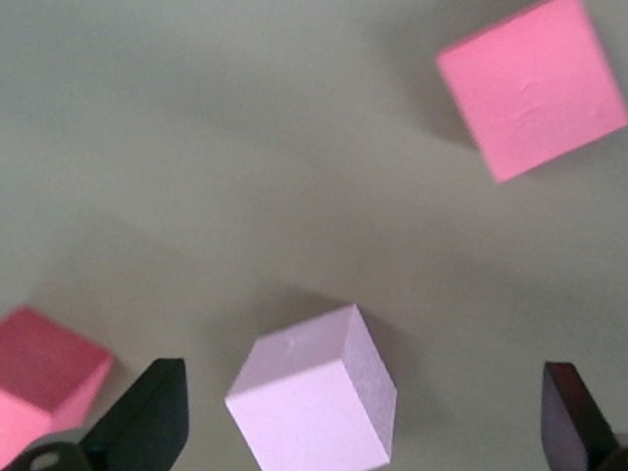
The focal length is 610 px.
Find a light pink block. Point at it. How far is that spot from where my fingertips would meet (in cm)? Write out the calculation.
Where the fingertips would meet: at (364, 395), depth ~ 16.4 cm
Light pink block: at (312, 398), depth ~ 28.5 cm
Forward = object depth - fingertip depth = 28.5 - 16.4 = 12.1 cm
Right of the fingertips ~ -3.2 cm
Down from the fingertips ~ 4.7 cm
Distance = sqrt(forward**2 + right**2 + down**2) = sqrt(12.1**2 + (-3.2)**2 + 4.7**2) = 13.4 cm
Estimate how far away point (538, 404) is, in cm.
34.6
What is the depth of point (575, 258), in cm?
32.5
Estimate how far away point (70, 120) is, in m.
0.323
